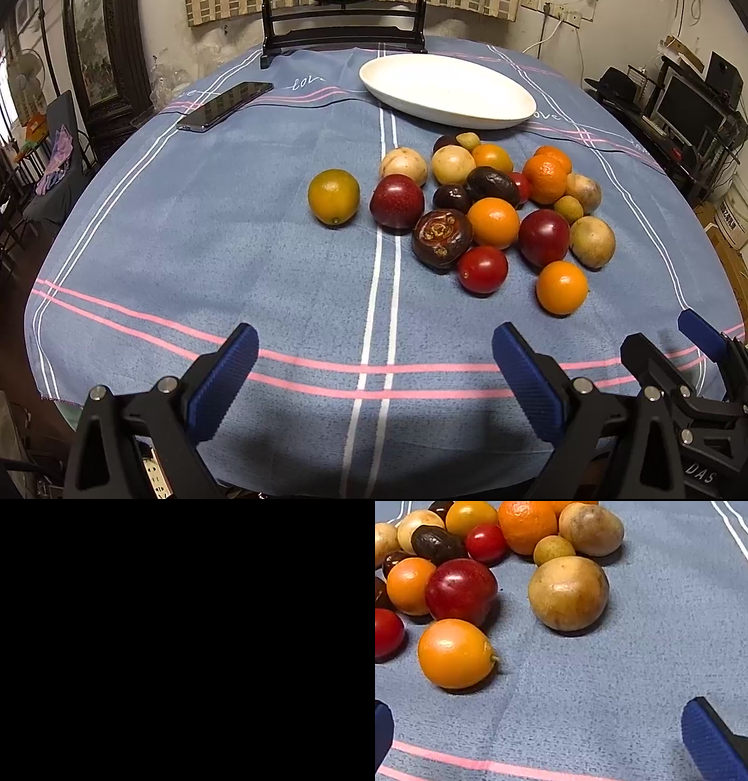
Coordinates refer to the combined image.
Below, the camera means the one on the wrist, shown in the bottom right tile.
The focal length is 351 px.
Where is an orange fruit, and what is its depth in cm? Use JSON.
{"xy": [456, 653], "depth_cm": 16.2}
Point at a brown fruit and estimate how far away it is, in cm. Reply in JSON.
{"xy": [568, 593], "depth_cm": 18.1}
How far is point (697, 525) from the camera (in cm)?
25.0
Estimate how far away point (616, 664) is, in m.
0.172
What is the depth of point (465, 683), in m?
0.165
